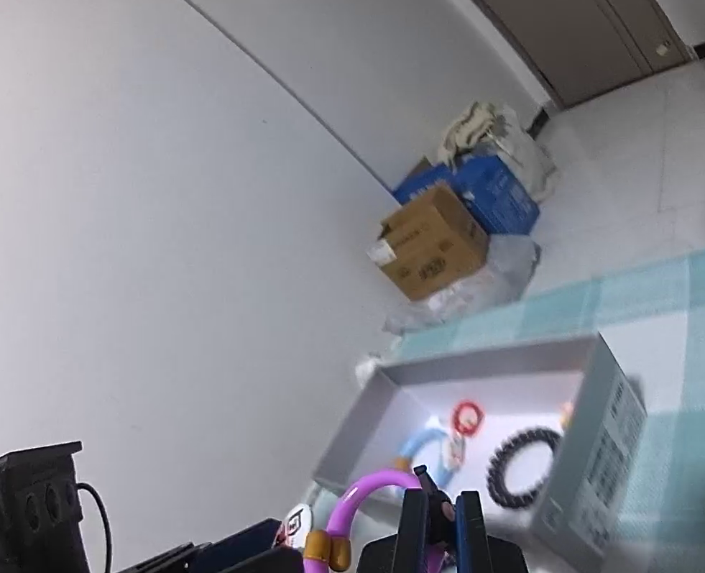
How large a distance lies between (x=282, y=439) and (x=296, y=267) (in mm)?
466

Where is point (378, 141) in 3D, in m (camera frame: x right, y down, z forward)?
(0.072, -0.519, 1.520)

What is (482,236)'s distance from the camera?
1.242 meters

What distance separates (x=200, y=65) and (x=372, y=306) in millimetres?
954

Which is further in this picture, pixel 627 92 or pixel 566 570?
pixel 627 92

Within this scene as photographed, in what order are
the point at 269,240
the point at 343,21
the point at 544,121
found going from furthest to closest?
the point at 544,121 > the point at 343,21 > the point at 269,240

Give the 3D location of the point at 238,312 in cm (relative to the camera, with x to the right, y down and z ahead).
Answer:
(-29.4, 5.7, 112.2)

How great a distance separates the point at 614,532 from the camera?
0.151 m

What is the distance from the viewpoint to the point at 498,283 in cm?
113.1

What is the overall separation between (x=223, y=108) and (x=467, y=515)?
52.92 inches

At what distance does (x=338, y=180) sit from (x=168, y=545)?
3.699 feet

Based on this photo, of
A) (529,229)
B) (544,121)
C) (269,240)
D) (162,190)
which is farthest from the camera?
(544,121)

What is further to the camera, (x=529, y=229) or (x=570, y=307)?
(x=529, y=229)

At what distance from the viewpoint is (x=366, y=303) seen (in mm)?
1327

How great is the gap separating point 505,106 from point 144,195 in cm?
123.7

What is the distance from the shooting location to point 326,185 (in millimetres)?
1348

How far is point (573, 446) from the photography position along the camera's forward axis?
146 millimetres

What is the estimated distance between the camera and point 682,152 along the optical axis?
42.46 inches

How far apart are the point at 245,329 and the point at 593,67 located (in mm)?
2187

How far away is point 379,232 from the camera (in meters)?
1.415

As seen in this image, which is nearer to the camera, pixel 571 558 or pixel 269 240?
pixel 571 558

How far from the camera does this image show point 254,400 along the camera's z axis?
1.085 metres

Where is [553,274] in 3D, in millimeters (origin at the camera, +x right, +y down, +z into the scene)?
(540, -49, 1127)
